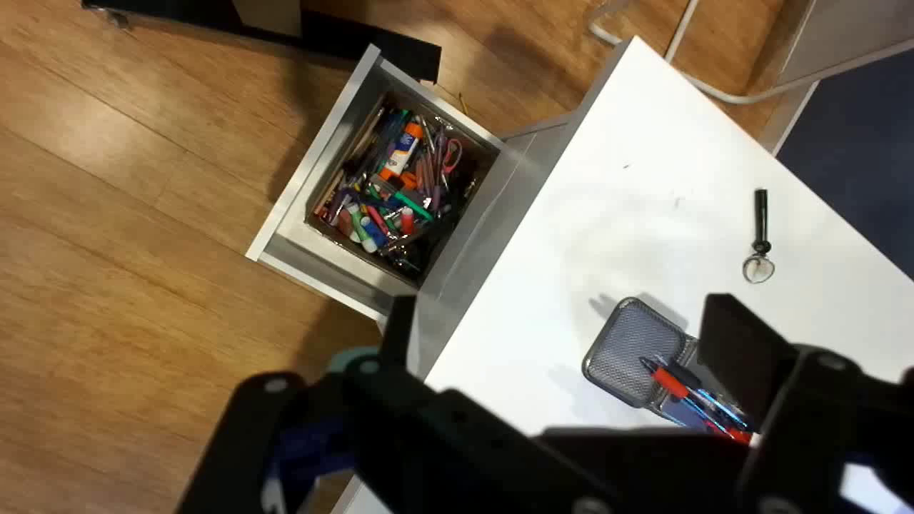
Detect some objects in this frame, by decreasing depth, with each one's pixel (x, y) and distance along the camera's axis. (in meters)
pink scissors: [453, 155], 0.797 m
open white drawer: [284, 243], 0.756 m
black keychain: [757, 268], 0.572 m
black mesh pen holder: [633, 330], 0.543 m
red pen: [665, 379], 0.452 m

